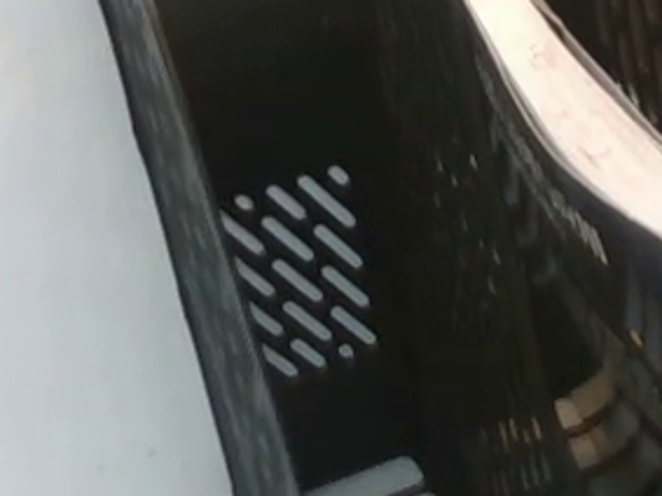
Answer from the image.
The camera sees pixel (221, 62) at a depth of 0.507 meters.
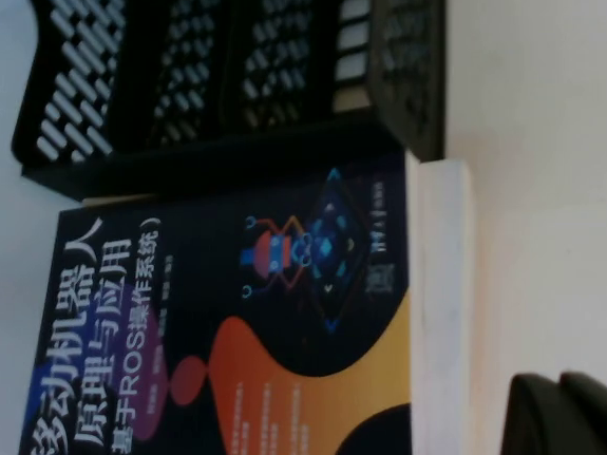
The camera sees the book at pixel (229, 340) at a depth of 0.339 meters.
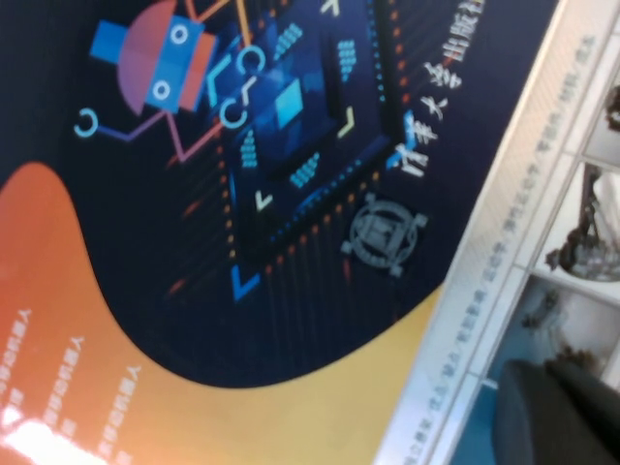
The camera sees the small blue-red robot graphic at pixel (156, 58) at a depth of 0.144 meters.
